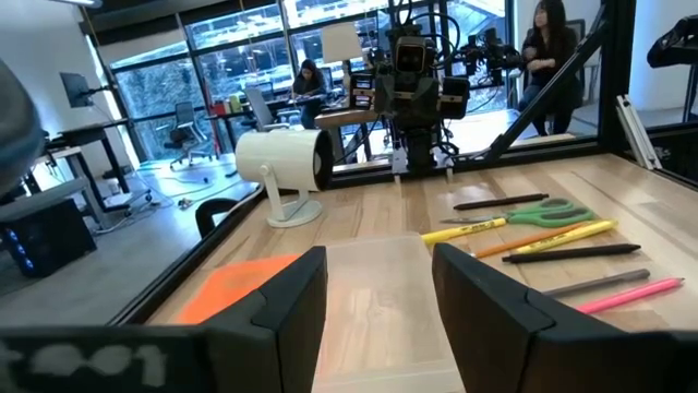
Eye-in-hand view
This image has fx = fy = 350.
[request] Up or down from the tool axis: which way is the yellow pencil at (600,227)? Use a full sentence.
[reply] For pointing at the yellow pencil at (600,227), the required vertical shift in the gripper frame is down.
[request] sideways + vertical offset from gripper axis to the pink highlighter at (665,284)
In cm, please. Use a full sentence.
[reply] Aligning the claw with the pink highlighter at (665,284) in the gripper's frame takes 28.6 centimeters to the right and 13.2 centimeters down.
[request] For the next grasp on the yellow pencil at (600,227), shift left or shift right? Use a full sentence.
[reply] To reach the yellow pencil at (600,227), the hand has to go right.
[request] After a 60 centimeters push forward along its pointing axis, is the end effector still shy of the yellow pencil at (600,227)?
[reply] no
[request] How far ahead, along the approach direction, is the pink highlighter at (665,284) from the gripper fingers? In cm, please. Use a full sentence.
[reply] The along-axis distance from the fingertips to the pink highlighter at (665,284) works out to 18.7 centimeters.
